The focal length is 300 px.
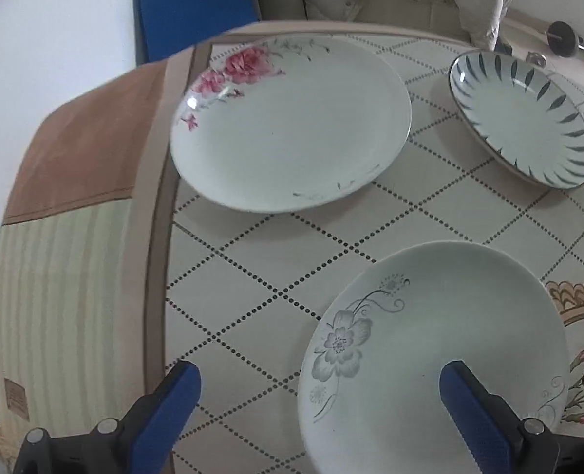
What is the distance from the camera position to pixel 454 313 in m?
0.20

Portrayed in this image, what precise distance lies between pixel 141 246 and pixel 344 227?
0.18 m

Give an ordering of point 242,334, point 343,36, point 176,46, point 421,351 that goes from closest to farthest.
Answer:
point 421,351 → point 242,334 → point 343,36 → point 176,46

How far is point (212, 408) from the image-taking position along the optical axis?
20.3 cm

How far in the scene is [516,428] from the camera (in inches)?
2.14

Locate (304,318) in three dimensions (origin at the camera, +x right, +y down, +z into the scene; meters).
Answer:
(0.009, 0.060, 0.214)

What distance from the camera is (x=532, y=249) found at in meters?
0.20

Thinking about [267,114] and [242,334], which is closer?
[242,334]

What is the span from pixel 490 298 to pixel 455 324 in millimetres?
34

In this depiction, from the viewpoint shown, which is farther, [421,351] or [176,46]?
[176,46]

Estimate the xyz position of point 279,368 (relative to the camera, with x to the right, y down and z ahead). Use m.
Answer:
(-0.010, 0.097, 0.205)

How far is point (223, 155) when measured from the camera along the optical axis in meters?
0.27

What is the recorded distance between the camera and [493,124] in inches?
9.34

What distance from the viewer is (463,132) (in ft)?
0.79

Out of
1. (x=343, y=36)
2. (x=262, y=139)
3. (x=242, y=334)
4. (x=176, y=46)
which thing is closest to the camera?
(x=242, y=334)

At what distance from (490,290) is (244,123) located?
258 mm

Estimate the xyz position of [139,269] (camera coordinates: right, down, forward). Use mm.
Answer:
(-140, 26, 247)

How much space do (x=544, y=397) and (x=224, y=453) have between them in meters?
0.26

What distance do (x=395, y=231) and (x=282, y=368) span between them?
0.446ft

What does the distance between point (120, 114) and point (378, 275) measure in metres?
0.36

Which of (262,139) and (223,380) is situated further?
(262,139)

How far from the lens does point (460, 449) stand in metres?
0.16

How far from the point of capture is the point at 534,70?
222 millimetres
